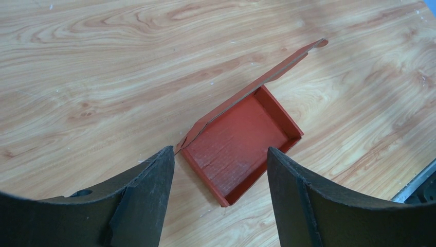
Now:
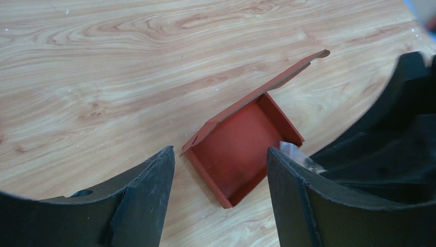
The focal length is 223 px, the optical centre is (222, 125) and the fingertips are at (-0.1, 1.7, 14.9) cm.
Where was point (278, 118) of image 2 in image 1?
[276, 111]
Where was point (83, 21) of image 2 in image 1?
[68, 16]
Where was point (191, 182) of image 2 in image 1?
[187, 181]
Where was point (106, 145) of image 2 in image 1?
[98, 146]
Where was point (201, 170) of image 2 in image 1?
[197, 168]
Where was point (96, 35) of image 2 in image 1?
[83, 31]
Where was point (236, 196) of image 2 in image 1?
[233, 194]
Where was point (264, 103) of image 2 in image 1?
[261, 96]
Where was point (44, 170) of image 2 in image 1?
[35, 174]
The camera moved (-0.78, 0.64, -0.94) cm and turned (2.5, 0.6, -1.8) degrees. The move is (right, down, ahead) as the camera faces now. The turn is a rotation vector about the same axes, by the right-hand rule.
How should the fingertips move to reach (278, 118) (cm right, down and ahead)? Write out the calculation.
Match in image 1: (276, 111)
Lens distortion: small
Without the rotation = (276, 111) rotated by (-2.5, -0.6, 1.8) degrees = (274, 122)
Shift in x = 274 - 278 = -4 px, too small to triangulate
Depth by eye: about 28.8 cm
Right of the camera = (x - centre x) * depth / focal length = (278 - 222) * 28.8 / 223 = 7.2 cm
Down from the camera = (y - centre y) * depth / focal length = (118 - 125) * 28.8 / 223 = -0.9 cm
Offset = (right, down, depth) - fingertips = (7.2, -0.9, 28.8) - (-0.1, 1.7, 14.9) = (7.3, -2.6, 13.9) cm
Between the fingers? no
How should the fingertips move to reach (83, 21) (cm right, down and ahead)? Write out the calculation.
Match in image 1: (68, 16)
Lens distortion: small
Without the rotation = (68, 16) rotated by (-2.5, -0.6, 1.8) degrees = (71, 22)
Shift in x = 71 - 83 = -12 px
Pixels from centre = 71 - 222 = -151 px
Depth = (focal length * move right - pixels from centre * move ahead) / shift = (223 * (-0.78) - (-151) * (-0.94)) / (-12) = (-173.94 - 141.94) / (-12) = -315.88 / (-12) = 26.3 cm
Right of the camera: about -16.6 cm
Down from the camera: about -12.5 cm
Offset = (right, down, depth) - fingertips = (-16.6, -12.5, 26.3) - (-0.1, 1.7, 14.9) = (-16.5, -14.2, 11.4) cm
Between the fingers? no
